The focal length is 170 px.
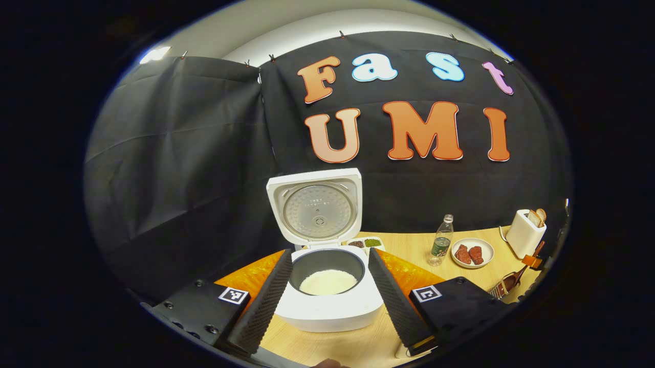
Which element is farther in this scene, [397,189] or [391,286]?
[397,189]

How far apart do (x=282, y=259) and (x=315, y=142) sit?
842 millimetres

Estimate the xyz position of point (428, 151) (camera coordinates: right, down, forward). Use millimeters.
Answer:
(416, -165, 566)

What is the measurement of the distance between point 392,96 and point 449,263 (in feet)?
2.636

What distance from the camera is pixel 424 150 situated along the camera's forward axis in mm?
572

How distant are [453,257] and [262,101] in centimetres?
146.7

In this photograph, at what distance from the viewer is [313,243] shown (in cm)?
47.9

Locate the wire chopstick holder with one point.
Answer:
(493, 292)

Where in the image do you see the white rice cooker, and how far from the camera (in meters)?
(327, 306), 0.236 meters

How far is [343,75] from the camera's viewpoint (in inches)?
25.87

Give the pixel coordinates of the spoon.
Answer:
[512, 278]

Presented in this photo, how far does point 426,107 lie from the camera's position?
0.509 m

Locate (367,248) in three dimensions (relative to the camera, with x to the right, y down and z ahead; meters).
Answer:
(0.171, 0.297, 0.636)

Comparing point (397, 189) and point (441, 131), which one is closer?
point (441, 131)

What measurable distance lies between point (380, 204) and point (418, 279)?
0.695m

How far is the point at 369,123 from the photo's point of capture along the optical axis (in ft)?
2.226

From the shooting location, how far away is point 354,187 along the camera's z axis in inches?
15.00

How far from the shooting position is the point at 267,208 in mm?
1001

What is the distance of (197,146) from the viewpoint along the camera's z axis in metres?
0.545

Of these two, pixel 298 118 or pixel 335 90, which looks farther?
pixel 298 118
